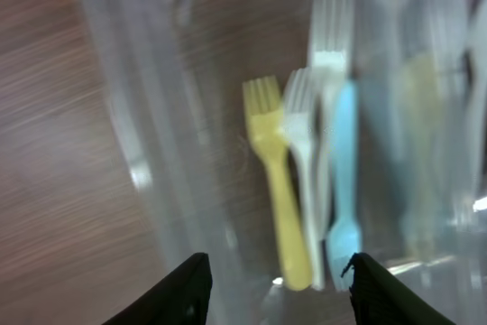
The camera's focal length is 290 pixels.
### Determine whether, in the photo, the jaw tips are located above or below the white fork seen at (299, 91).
below

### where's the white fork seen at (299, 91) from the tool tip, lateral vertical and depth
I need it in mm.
12 mm right; 26 mm up; 141 mm forward

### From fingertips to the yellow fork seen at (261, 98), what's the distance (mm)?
139 mm

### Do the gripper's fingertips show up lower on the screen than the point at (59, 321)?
no

